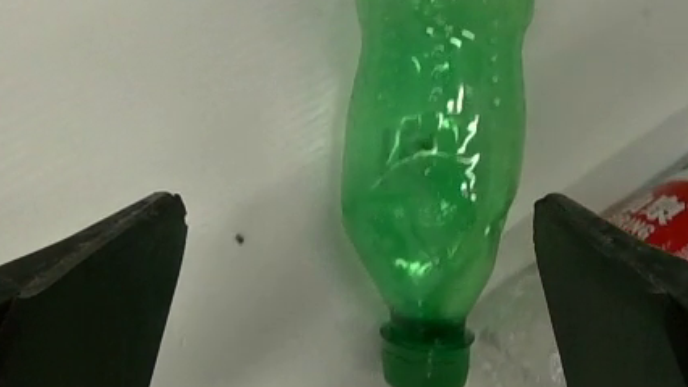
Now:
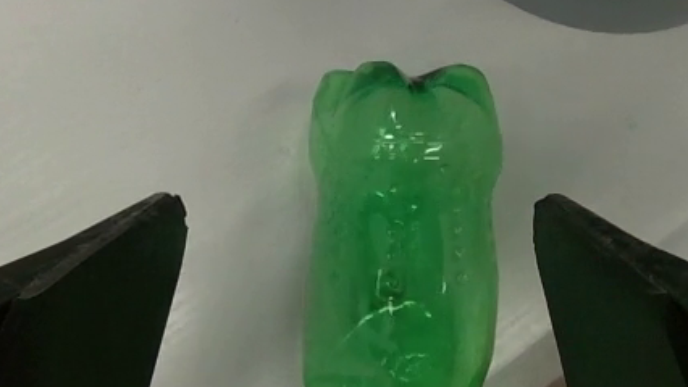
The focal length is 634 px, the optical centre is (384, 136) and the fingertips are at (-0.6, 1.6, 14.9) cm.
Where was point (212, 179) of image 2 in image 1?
[259, 37]
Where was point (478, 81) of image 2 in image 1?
out of view
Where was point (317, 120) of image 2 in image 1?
out of view
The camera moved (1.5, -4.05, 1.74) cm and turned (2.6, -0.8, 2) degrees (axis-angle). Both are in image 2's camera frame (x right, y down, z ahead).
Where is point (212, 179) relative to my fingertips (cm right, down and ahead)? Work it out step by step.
Match in image 1: (259, 37)
Lens distortion: small
Corrected for the turn = (259, 37) rotated by (-2.6, 0.8, -2) degrees = (266, 71)
Shift in y = 71 - 179 = -108 px
Pixels from centre = 71 - 136 = -65 px
Depth = (focal length * move down - pixels from centre * move ahead) / shift = (634 * (-4.05) - (-65) * 1.74) / (-108) = (-2567.7 - (-113.1)) / (-108) = -2454.6 / (-108) = 22.7 cm
Right of the camera = (x - centre x) * depth / focal length = (212 - 384) * 22.7 / 634 = -6.2 cm
Down from the camera = (y - centre y) * depth / focal length = (179 - 136) * 22.7 / 634 = 1.5 cm
From the fingertips = (right, down, depth) - fingertips = (-6.2, 1.5, 22.7) - (-0.6, 1.6, 14.9) = (-5.6, -0.1, 7.8) cm
Would closing now pinch that exact spot? no
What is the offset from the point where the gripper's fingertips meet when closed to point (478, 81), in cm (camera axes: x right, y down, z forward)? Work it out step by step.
Match in image 1: out of view, so can't triangulate
Depth ≈ 19.2 cm
Right of the camera = (x - centre x) * depth / focal length = (478 - 384) * 19.2 / 634 = 2.8 cm
Down from the camera = (y - centre y) * depth / focal length = (81 - 136) * 19.2 / 634 = -1.7 cm
From the fingertips = (right, down, depth) - fingertips = (2.8, -1.7, 19.2) - (-0.6, 1.6, 14.9) = (3.4, -3.3, 4.3) cm
Would closing now pinch that exact spot? no
